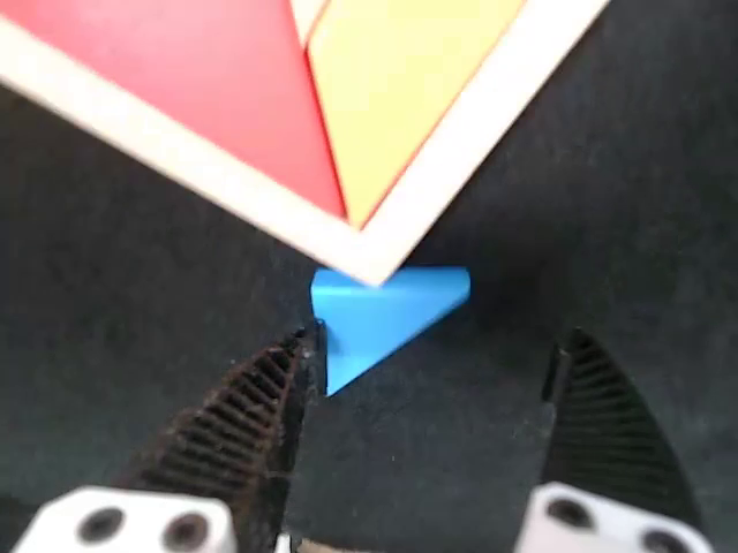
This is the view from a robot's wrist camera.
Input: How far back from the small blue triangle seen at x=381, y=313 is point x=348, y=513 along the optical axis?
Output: 5.6 centimetres
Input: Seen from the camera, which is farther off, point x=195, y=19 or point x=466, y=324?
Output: point x=466, y=324
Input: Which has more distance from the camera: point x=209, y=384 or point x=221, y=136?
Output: point x=209, y=384
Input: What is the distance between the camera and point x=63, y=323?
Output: 13.1 centimetres
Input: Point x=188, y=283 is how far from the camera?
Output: 12.3 centimetres
